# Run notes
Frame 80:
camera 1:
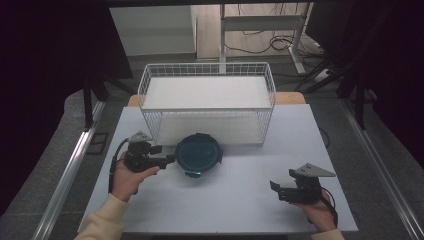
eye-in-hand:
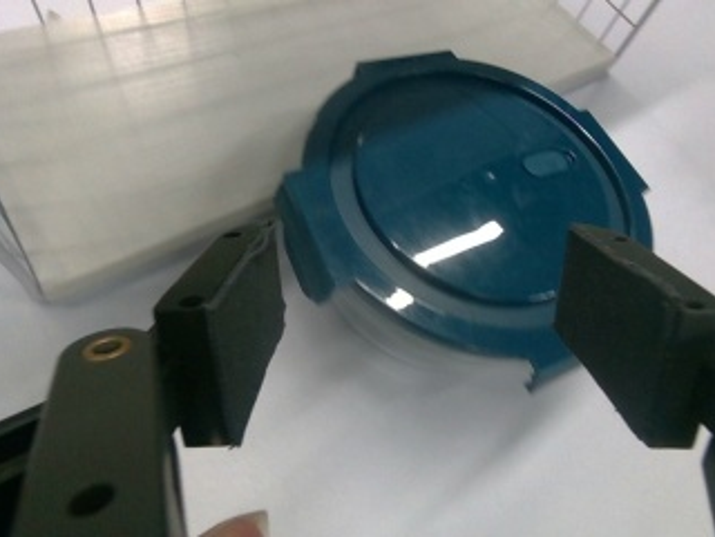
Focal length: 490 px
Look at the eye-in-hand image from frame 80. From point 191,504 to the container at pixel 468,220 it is 14.6 cm.
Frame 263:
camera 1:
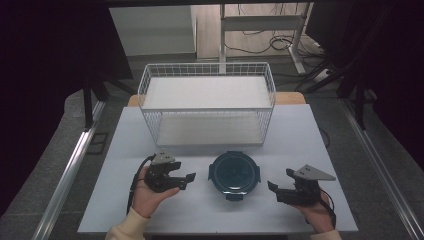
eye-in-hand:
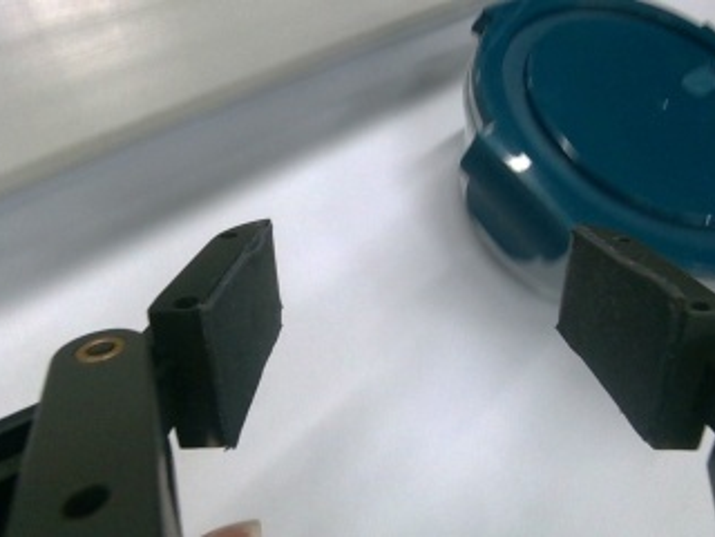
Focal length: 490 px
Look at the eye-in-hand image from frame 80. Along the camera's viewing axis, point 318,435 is 20.1 cm out.
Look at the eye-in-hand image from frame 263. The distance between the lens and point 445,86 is 26.9 cm.
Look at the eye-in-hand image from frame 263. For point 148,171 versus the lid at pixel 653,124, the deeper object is point 148,171.
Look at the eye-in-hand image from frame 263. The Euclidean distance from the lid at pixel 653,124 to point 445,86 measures 12.4 cm.
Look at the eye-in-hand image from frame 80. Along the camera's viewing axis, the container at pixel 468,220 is 18.1 cm out.
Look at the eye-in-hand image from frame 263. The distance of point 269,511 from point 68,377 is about 10.9 cm.
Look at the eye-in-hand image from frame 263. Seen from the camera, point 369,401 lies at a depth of 18.0 cm.
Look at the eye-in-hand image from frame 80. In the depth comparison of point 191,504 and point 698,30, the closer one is point 191,504.
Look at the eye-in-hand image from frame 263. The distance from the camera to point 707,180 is 16.3 cm.
